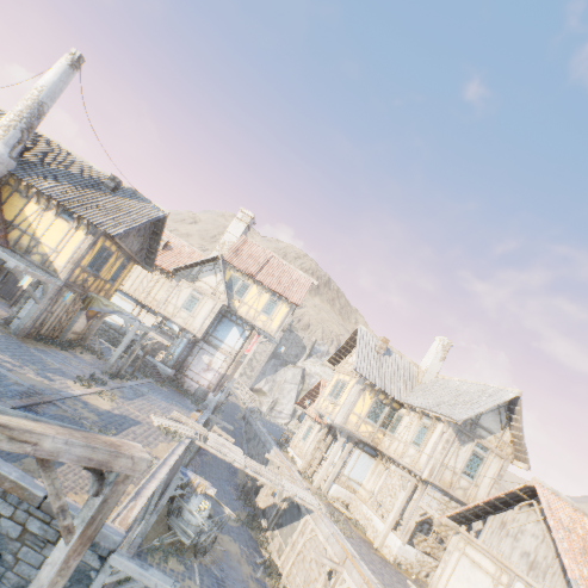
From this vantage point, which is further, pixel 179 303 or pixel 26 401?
pixel 179 303

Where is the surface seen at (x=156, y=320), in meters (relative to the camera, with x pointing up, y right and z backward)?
(-2.04, -10.04, -27.97)

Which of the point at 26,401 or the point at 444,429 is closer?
the point at 26,401

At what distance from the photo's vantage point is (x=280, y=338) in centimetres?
6808

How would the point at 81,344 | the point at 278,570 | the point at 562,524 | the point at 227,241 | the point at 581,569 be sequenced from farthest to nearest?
the point at 227,241
the point at 81,344
the point at 278,570
the point at 562,524
the point at 581,569

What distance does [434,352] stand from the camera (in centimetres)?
2460

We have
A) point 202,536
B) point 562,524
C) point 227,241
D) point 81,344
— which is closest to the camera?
point 562,524

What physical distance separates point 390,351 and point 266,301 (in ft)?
33.1

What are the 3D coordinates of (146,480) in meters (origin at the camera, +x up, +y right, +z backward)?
(-5.14, -4.05, -10.12)

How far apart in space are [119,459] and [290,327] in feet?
205

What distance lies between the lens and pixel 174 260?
30.7m

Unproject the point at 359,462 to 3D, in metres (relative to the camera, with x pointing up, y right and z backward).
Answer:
(-10.08, 3.92, -21.98)

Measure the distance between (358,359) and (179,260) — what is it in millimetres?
16945

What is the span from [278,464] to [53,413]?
53.2 feet

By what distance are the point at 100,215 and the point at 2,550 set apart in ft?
47.1

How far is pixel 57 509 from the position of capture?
3.04 meters

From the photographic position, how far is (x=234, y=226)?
3197cm

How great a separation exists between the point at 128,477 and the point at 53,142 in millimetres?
23322

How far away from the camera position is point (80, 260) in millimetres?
17751

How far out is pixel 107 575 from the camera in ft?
23.2

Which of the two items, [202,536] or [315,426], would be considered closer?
[202,536]

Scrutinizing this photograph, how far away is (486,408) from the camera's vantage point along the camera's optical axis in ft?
58.1

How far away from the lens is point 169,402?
71.0 ft
